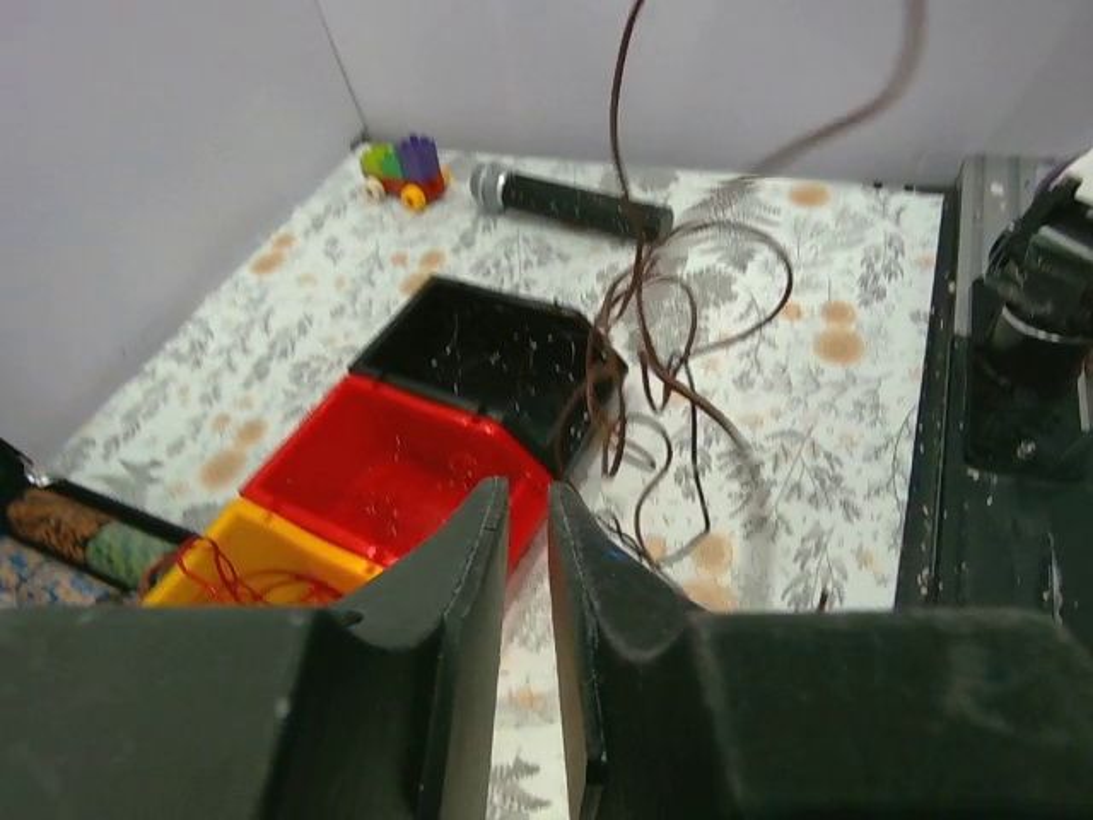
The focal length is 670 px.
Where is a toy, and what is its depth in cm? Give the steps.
Pixel: (403, 169)
Endpoints: (398, 144), (414, 210)
Size in pixels = sqrt((414 - 398)^2 + (210 - 144)^2) = 68 px
Real size: about 7.3 cm
Distance from the camera = focal length * real size / size in pixels = 670 * 7.3 / 68 = 71.9 cm
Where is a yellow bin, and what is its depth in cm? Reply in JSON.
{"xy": [257, 538], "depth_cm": 45.1}
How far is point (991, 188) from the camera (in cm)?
64.0
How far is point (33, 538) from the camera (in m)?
0.513
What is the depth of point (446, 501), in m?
0.512
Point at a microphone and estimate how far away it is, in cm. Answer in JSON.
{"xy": [499, 188], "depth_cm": 71.8}
